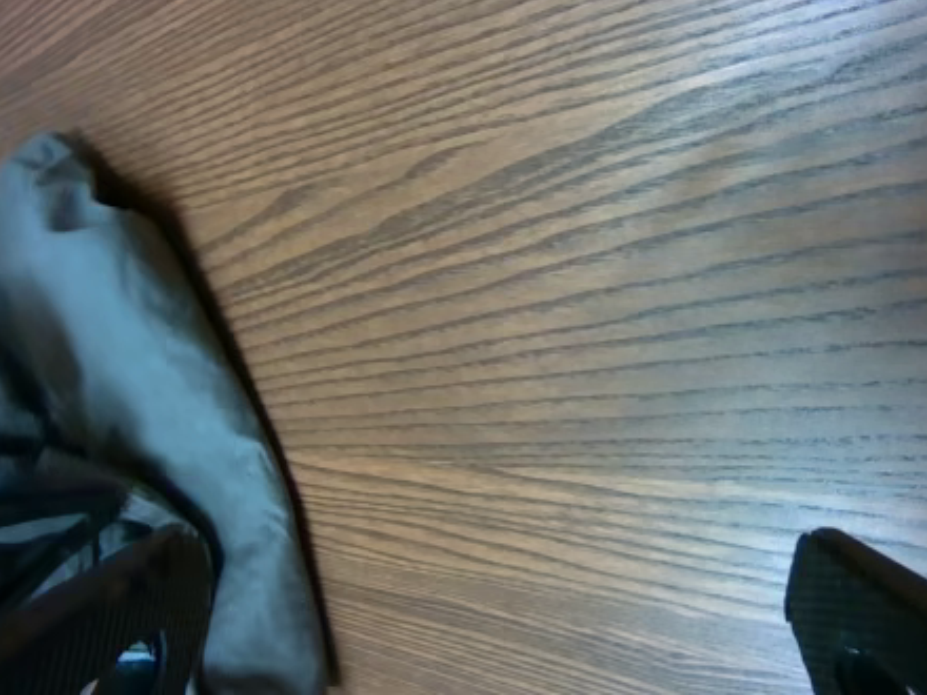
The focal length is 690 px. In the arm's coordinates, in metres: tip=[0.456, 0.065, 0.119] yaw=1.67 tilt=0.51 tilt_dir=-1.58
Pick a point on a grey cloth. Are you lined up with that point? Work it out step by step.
Grey cloth: at (51, 329)
Spot straight below the gripper: (713, 293)
Gap right in the picture ≈ -0.307 m
Gap up in the picture ≈ -0.063 m
Picture right, in the arm's axes = (cos(yaw), sin(yaw)) = (cos(1.67), sin(1.67)) = (-0.099, 0.995)
Picture up, in the arm's axes = (-sin(yaw), cos(yaw)) = (-0.995, -0.099)
Move = gap right × picture right + gap up × picture up = -0.307 × (-0.099, 0.995) + (-0.063) × (-0.995, -0.099) = (0.093, -0.299) m
Target = tip + move = (0.456, 0.065) + (0.093, -0.299) = (0.549, -0.234) m
Distance to move = √(0.093² + (-0.299)²) = 0.313 m
Lined up (within 0.02 m)? 0.313 ≥ 0.02, so no
